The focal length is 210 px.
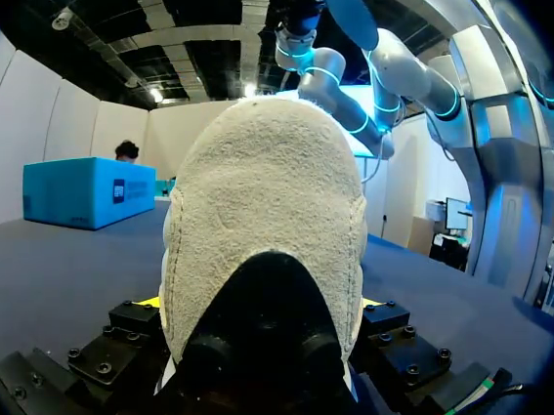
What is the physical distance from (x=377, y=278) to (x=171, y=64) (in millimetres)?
5982

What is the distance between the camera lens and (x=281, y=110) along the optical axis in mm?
67

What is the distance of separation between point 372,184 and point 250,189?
8.342 ft

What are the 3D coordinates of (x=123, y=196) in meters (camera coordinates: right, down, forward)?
(-0.366, -0.029, 0.397)

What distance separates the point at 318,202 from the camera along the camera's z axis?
65mm

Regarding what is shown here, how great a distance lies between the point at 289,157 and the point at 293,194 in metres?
0.012

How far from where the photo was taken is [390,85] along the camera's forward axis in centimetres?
37.5

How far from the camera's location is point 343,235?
0.215ft

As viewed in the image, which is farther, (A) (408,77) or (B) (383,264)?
(A) (408,77)

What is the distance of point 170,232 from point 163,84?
6.664 metres

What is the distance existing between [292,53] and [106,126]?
8.525 ft

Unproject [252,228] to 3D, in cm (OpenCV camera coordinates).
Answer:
(-0.7, 0.6, 6.0)

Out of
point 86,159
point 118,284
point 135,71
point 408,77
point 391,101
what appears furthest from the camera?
point 135,71

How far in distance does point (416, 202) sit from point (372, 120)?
2774 millimetres

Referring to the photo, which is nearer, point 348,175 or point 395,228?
point 348,175

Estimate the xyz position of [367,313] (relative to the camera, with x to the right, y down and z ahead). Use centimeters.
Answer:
(3.9, 4.4, 7.2)

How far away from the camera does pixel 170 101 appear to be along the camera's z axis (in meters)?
5.263

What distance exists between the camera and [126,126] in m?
2.047

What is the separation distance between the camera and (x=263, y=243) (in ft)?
0.196

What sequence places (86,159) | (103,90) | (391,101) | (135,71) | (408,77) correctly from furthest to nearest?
(135,71), (103,90), (391,101), (408,77), (86,159)

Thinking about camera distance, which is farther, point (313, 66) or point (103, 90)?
point (103, 90)

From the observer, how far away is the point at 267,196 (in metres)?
0.063

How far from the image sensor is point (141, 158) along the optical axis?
7.684ft
